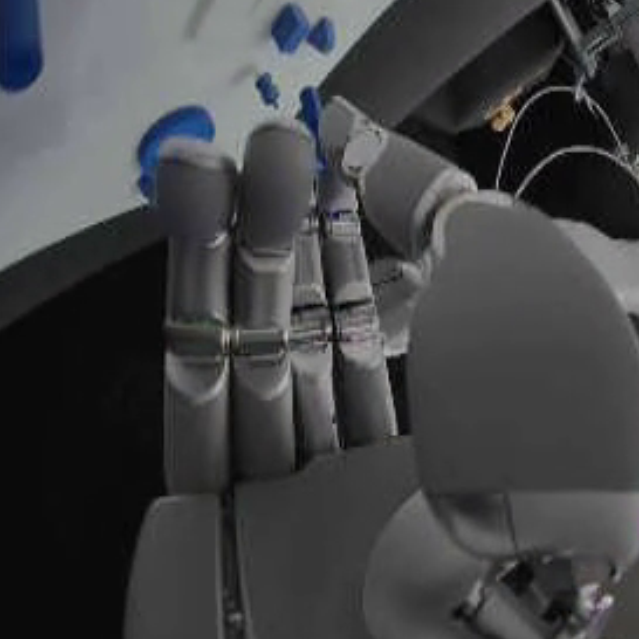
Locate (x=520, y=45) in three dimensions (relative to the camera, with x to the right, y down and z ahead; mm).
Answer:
(758, -856, 847)

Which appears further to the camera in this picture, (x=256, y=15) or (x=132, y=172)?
(x=132, y=172)

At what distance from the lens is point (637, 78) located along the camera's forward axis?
515 mm

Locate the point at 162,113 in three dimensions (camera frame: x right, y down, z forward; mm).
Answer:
(-114, -107, 187)

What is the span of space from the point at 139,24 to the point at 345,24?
0.17 m

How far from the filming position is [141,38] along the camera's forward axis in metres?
0.12

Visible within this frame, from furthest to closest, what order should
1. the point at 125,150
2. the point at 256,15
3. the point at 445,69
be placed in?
the point at 445,69, the point at 125,150, the point at 256,15

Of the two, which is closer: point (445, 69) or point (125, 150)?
point (125, 150)

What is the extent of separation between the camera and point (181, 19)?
13.1 centimetres

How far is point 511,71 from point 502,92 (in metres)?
0.09

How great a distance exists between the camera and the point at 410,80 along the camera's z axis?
0.44 m

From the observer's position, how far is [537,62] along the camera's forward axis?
2.844 feet

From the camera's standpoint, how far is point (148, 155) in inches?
7.89

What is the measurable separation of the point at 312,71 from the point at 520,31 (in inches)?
46.73

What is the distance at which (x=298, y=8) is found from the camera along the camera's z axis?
16.1 centimetres

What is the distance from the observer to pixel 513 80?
962mm

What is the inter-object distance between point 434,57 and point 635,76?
879 millimetres

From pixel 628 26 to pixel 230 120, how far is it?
1.19 meters

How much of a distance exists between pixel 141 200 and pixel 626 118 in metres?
1.34

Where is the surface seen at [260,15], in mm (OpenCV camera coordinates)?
(-44, -146, 157)

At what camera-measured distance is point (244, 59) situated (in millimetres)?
188

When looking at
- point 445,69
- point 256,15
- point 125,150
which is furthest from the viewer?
point 445,69
